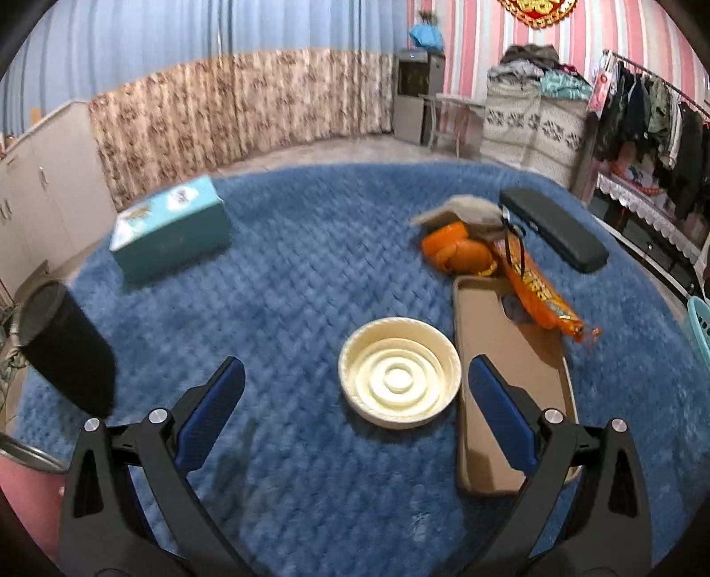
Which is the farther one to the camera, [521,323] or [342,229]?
[342,229]

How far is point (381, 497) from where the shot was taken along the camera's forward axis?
0.095 m

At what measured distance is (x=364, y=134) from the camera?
2.579 meters

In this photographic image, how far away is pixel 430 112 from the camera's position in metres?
2.184

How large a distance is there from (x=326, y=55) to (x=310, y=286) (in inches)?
102.38

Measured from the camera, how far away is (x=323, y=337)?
162 millimetres

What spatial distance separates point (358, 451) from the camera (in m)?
0.113

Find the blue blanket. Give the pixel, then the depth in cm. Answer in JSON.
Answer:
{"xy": [311, 266], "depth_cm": 20.9}

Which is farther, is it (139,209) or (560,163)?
(560,163)

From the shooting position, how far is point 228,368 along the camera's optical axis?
3.81 inches

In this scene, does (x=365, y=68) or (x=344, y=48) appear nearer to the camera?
(x=344, y=48)

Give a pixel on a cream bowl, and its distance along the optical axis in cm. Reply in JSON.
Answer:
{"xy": [400, 373], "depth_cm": 13.5}

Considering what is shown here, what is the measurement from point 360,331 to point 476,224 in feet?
0.406

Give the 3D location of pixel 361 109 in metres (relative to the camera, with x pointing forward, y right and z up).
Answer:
(2.369, 0.064, 1.739)

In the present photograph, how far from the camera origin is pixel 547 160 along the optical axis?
1426mm

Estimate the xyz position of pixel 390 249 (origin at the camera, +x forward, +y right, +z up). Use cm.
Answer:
(22.7, 2.9, 2.7)

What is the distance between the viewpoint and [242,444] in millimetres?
111

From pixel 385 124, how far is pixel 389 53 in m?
0.834

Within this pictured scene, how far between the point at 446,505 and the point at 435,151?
2.691m
